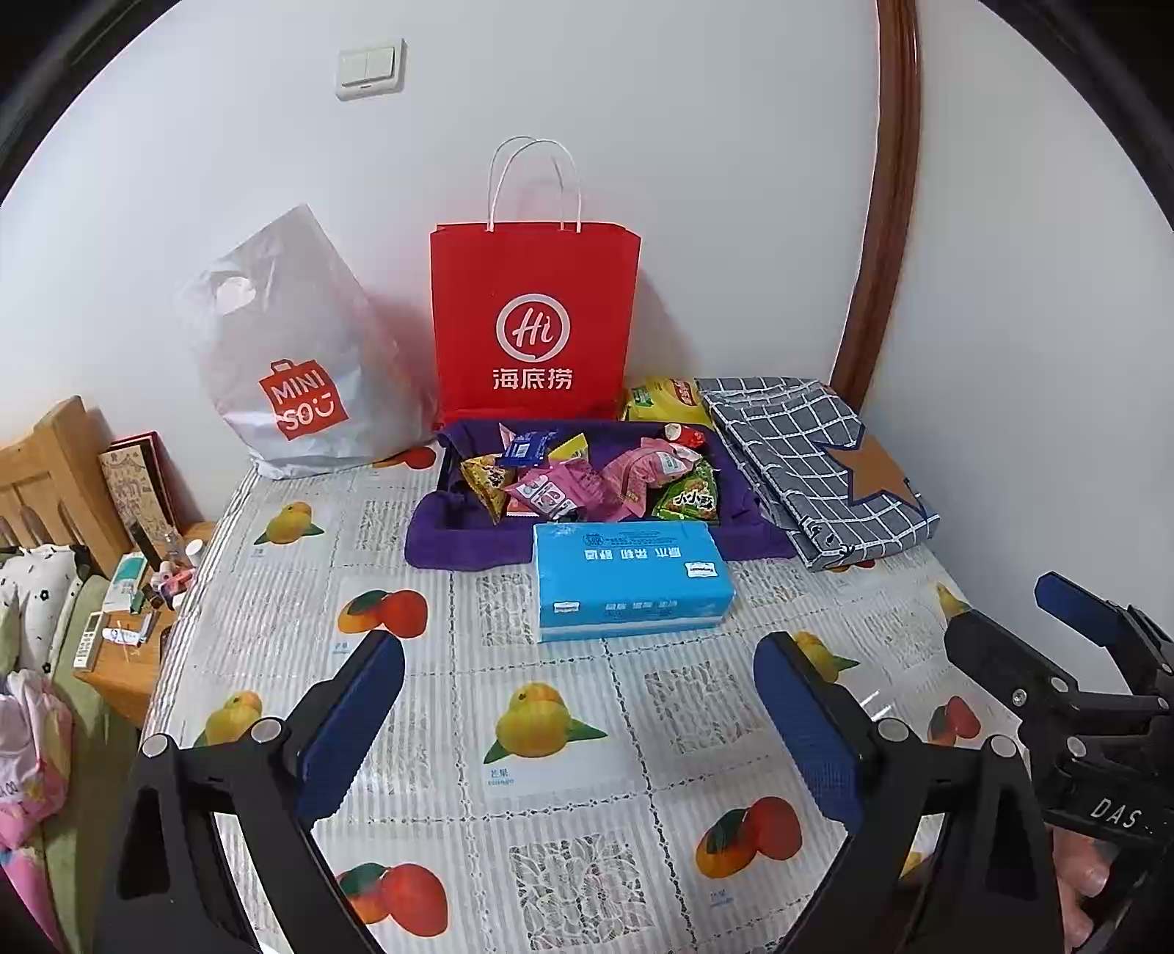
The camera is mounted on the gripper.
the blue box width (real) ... 0.093 m
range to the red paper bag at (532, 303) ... 0.463 m
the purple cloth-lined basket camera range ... 0.389 m
